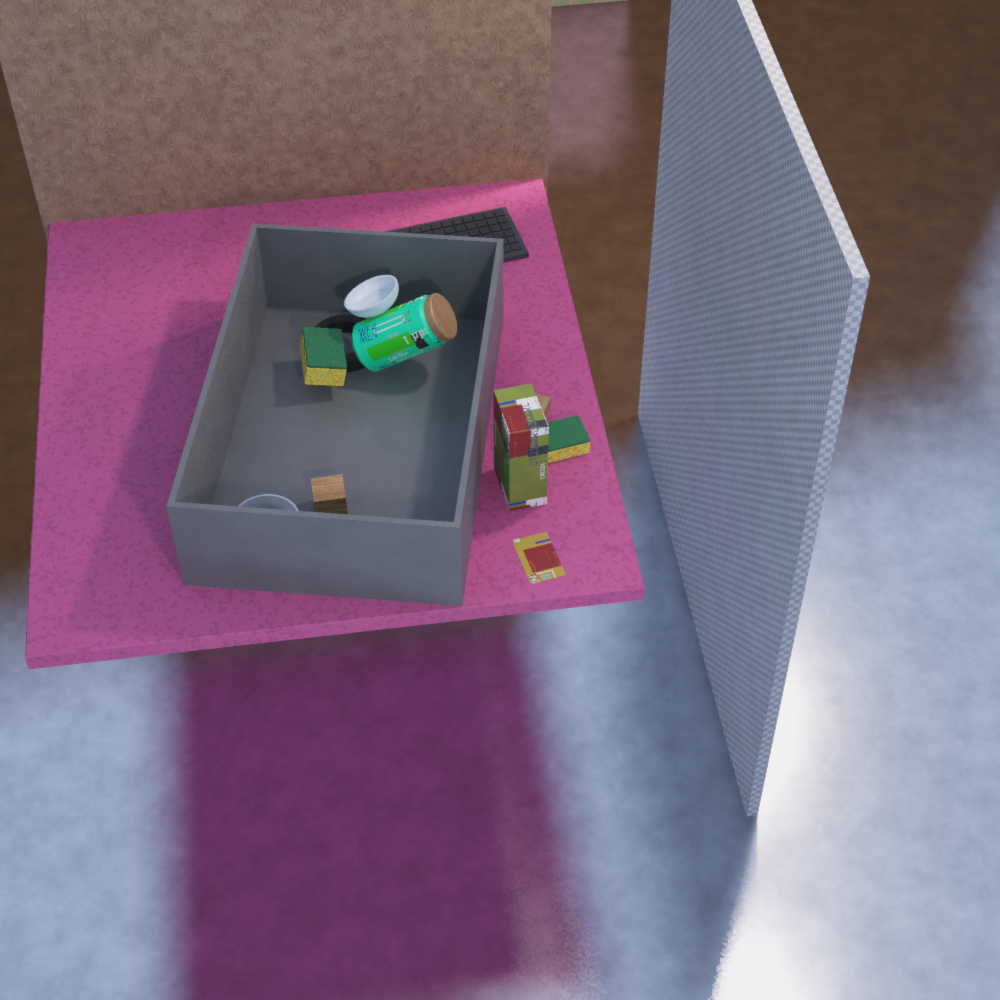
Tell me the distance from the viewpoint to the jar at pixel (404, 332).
2.62 m
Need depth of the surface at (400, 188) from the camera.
3.03 m
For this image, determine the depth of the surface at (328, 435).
2.63 m
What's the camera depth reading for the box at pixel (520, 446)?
2.43 m
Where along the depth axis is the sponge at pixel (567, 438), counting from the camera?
2.58 m
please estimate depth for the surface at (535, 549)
2.48 m
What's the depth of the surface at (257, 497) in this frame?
2.50 m
